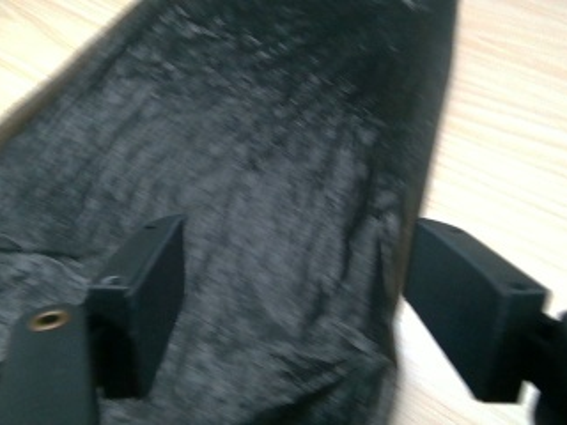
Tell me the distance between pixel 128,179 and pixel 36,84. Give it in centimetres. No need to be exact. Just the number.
10

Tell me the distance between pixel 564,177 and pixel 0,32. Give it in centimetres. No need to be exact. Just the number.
36

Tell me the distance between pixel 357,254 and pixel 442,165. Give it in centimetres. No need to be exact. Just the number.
8

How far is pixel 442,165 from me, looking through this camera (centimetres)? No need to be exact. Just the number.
21

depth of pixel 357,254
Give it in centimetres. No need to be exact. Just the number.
17

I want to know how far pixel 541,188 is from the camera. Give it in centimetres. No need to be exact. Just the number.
20

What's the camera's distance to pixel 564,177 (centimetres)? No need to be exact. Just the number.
21

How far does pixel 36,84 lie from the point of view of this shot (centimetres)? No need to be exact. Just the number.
23

